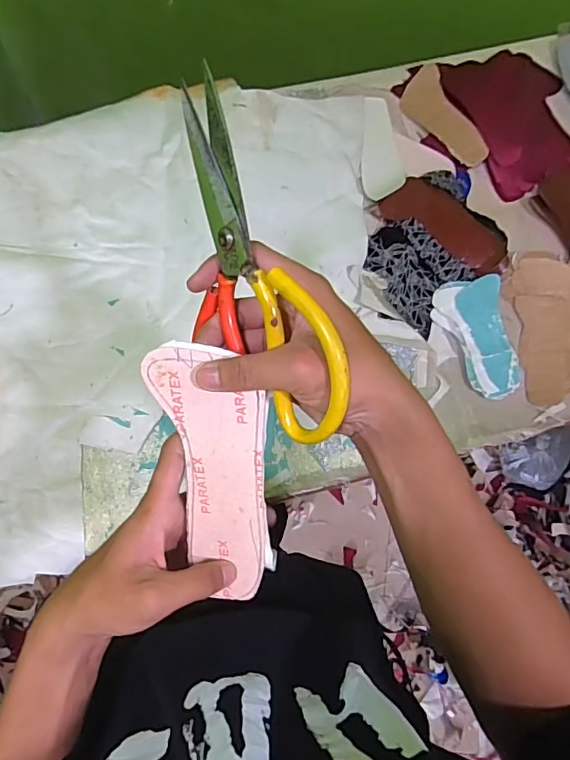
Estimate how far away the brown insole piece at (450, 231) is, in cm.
73.0
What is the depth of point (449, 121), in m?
0.739
